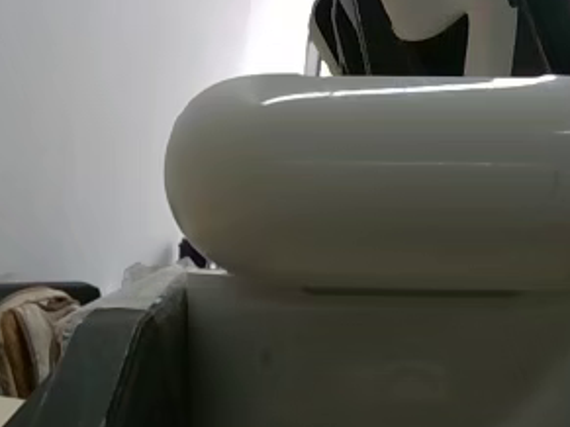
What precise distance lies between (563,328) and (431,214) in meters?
0.021

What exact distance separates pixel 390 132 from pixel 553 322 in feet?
0.093

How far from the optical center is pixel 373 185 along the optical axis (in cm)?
7.7

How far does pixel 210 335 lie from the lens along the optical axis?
9.0cm

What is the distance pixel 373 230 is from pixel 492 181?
0.042ft

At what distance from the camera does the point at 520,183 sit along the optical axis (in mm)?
75

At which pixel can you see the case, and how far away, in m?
[422, 294], 0.085 m

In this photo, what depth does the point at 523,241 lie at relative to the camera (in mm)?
77

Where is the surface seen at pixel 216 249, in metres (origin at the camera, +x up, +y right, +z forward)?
(-0.004, -0.007, 0.083)

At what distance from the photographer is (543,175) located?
0.075m

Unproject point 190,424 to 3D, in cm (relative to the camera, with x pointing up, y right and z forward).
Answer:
(-2.5, -1.1, 9.1)

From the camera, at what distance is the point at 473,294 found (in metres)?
0.084

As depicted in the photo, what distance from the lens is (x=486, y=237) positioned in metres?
0.077

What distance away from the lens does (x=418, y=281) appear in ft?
0.269
